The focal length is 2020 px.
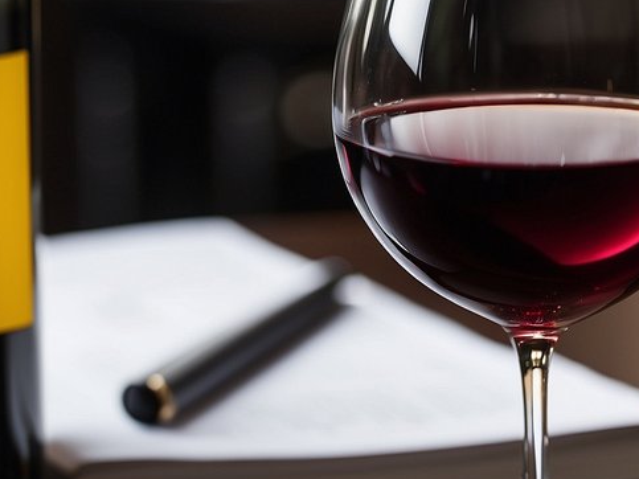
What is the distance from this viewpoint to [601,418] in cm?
92

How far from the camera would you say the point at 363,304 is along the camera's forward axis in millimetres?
1195

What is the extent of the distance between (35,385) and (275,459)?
109mm

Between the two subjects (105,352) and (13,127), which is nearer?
(13,127)

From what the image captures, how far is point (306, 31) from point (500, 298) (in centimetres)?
207

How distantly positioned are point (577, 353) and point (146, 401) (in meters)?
0.32

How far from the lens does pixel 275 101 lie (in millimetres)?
2950

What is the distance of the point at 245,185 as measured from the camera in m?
3.06

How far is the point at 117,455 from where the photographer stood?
861mm

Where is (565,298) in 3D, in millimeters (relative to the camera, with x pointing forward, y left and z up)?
(766, -94, -22)

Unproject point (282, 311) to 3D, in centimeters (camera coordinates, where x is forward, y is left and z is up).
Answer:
(111, 2, -4)

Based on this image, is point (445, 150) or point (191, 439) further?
point (191, 439)

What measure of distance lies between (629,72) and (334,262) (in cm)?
50

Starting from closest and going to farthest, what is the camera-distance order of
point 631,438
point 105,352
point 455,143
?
point 455,143
point 631,438
point 105,352

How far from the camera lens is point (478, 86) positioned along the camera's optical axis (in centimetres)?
74

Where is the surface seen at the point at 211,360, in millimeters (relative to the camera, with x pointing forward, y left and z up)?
(1007, 54, -60)

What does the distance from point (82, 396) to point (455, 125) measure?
33cm

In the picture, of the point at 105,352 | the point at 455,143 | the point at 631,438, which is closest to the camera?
the point at 455,143

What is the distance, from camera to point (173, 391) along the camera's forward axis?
96 centimetres

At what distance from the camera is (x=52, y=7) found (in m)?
3.53

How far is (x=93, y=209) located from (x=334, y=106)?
2.72 meters

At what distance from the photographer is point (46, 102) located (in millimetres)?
3694
